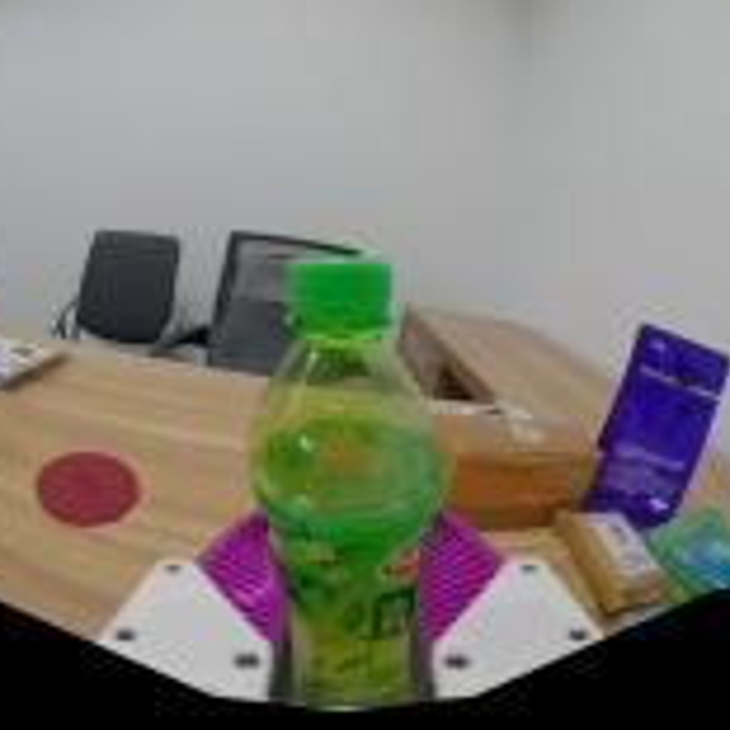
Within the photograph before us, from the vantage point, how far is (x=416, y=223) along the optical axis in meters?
1.48

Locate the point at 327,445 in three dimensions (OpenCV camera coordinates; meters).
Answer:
(-0.008, 0.017, 0.088)

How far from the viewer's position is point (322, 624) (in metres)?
0.10

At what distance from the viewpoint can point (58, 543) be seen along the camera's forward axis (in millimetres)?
190

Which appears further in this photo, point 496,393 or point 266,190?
point 266,190

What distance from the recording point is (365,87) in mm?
1279

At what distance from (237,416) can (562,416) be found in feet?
1.58

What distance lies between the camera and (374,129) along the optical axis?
1.34 meters

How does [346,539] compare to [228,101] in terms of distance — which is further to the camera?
[228,101]

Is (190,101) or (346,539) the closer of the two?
(346,539)

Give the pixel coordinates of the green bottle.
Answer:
(341, 487)

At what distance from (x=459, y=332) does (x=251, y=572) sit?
1.00 m

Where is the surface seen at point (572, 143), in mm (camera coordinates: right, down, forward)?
(696, -711, 1082)

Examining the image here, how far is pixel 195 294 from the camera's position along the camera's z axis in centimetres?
146.9

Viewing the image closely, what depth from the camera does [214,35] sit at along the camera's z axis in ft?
3.67

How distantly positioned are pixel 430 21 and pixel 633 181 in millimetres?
1062

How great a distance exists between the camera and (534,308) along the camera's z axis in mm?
1307

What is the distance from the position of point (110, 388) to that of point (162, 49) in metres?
1.54
